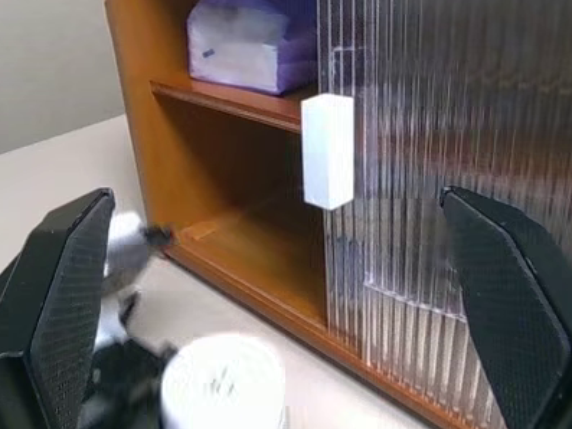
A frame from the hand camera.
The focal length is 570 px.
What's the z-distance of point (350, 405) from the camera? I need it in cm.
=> 36.6 centimetres
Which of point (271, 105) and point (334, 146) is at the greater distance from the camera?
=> Point (271, 105)
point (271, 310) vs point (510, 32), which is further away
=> Point (271, 310)
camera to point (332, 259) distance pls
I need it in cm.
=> 34.6 centimetres
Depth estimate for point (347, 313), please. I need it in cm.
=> 35.7 centimetres
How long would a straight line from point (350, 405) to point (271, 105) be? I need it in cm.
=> 19.4 centimetres
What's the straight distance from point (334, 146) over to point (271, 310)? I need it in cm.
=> 16.6 centimetres
